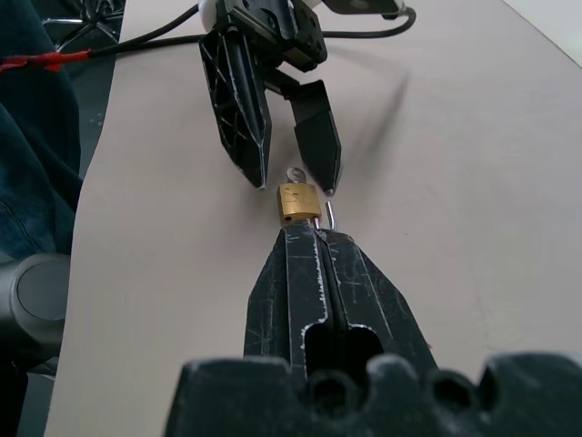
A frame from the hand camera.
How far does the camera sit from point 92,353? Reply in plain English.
Point 92,353 is at a depth of 16.1 centimeters.

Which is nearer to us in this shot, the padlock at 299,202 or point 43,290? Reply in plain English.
Between the padlock at 299,202 and point 43,290, the one closer to the camera is the padlock at 299,202.

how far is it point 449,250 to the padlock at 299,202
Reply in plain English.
Measured point to point, point 449,250 and the padlock at 299,202 are 8.5 centimeters apart.

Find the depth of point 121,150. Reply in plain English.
Point 121,150 is at a depth of 22.9 centimeters.

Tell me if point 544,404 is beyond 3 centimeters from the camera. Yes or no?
yes

